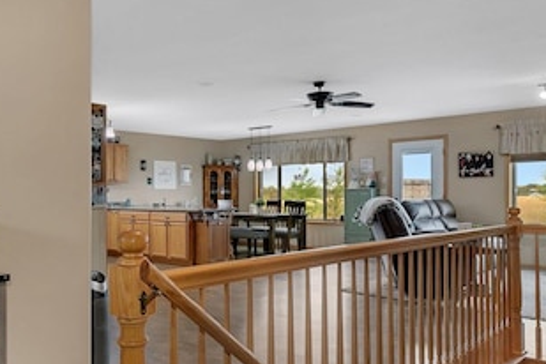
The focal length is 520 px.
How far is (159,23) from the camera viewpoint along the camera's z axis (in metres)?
3.98

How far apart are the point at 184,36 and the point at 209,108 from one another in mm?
3508

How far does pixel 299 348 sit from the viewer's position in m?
3.88

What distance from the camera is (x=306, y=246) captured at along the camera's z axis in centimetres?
961

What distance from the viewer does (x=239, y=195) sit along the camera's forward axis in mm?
11803

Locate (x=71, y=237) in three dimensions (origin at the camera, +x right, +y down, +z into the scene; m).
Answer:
(-1.06, 0.29, 2.62)

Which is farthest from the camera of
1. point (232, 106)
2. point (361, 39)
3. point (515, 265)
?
point (232, 106)

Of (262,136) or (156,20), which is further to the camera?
(262,136)

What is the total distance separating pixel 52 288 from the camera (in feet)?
8.26

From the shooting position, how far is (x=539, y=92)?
22.9ft

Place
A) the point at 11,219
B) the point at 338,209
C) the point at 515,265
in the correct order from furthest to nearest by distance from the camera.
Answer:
1. the point at 338,209
2. the point at 515,265
3. the point at 11,219

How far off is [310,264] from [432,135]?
7.80 m

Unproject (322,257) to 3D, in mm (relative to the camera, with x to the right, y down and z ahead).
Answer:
(173, 278, 1960)

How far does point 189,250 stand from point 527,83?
4942 millimetres

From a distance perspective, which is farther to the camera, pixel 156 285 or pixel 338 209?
pixel 338 209

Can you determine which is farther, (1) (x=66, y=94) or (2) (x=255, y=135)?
(2) (x=255, y=135)

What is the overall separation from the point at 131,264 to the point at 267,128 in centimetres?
901

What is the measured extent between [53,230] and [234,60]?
3049 millimetres

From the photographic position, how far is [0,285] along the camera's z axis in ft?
6.70

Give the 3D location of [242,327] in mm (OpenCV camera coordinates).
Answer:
(-274, 1252, 4456)

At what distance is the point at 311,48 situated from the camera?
15.7ft

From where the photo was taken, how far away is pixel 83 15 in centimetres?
271

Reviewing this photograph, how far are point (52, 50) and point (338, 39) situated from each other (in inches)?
104
